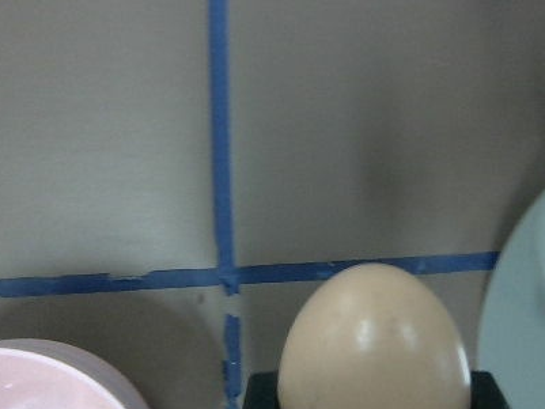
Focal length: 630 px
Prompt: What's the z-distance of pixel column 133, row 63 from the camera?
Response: In this image, the depth of pixel column 133, row 63 is roughly 0.332 meters.

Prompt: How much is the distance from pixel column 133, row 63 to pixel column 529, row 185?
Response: distance from pixel column 133, row 63 to pixel column 529, row 185 is roughly 0.220 meters

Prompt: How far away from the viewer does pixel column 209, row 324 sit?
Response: From the lens, pixel column 209, row 324 is about 0.347 meters away.

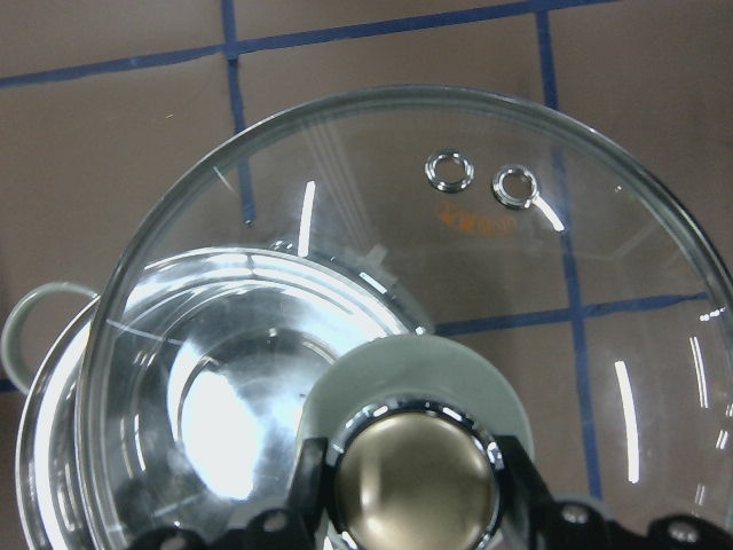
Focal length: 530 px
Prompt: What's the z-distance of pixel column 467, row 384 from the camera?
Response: In this image, the depth of pixel column 467, row 384 is roughly 0.164 meters.

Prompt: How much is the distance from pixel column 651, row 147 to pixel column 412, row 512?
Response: distance from pixel column 651, row 147 to pixel column 412, row 512 is roughly 0.377 meters

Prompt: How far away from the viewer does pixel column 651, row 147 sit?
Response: From the lens, pixel column 651, row 147 is about 0.408 meters away.

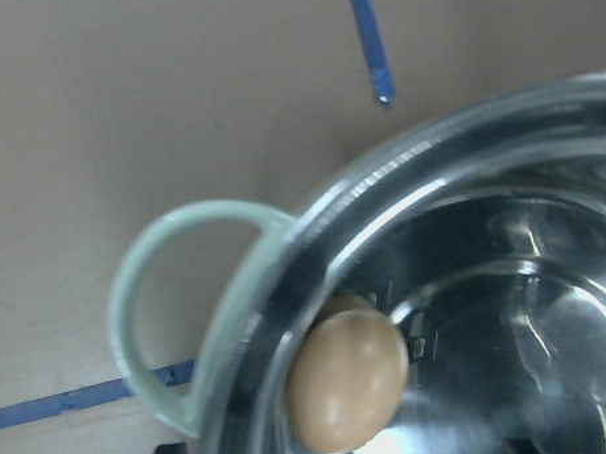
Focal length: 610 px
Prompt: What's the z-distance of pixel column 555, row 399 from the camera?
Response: In this image, the depth of pixel column 555, row 399 is roughly 0.262 meters.

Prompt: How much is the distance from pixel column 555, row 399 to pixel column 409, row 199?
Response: distance from pixel column 555, row 399 to pixel column 409, row 199 is roughly 0.143 meters

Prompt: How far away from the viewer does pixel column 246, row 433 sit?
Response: From the lens, pixel column 246, row 433 is about 0.172 meters away.

